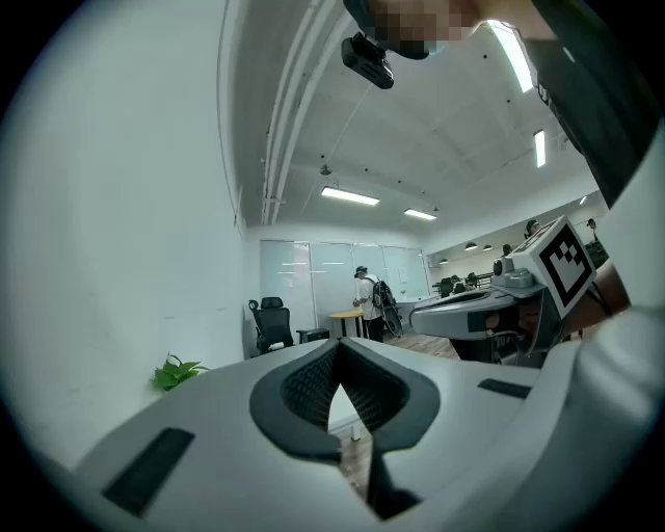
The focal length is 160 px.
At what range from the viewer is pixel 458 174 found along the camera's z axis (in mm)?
3111

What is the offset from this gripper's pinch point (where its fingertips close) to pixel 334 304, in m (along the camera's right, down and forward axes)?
(-0.018, 0.815, 3.242)

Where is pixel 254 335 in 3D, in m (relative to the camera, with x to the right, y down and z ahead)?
(-1.456, 1.270, 2.532)

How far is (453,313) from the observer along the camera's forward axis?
10.9cm

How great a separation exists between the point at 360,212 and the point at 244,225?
9.697 ft

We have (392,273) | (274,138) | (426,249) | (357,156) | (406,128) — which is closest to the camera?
(274,138)

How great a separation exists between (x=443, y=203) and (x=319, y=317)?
16.975 ft

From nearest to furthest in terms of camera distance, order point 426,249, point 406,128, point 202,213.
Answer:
point 202,213 → point 406,128 → point 426,249

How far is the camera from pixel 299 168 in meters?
2.667

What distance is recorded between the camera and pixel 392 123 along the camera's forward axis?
6.653 ft

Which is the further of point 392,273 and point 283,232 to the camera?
point 392,273

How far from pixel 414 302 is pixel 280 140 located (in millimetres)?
3701

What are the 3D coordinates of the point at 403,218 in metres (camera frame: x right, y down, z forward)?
(2.323, -1.564, 4.931)

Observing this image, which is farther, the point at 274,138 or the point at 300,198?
the point at 300,198

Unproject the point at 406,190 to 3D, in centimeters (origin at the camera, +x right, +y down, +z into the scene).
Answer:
(191.9, -198.4, 374.3)

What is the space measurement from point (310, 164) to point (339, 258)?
2.081m

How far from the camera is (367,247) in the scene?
13.423 feet

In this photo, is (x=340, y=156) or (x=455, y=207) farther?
(x=455, y=207)

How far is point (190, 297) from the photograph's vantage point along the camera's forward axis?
23.61 inches

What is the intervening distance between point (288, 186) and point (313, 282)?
2.110 metres

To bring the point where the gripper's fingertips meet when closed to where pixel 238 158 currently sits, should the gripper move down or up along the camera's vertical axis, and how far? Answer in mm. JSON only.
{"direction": "up", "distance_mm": 1341}

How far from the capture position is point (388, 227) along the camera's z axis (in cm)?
462.6

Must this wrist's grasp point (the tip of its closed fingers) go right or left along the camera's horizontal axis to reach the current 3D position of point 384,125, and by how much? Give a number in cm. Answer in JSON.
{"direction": "right", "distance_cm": 84.8}

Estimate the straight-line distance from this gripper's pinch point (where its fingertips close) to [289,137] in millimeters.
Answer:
1971

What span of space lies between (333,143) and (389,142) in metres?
1.065

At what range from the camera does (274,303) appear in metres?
2.252

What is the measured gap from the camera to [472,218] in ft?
13.043
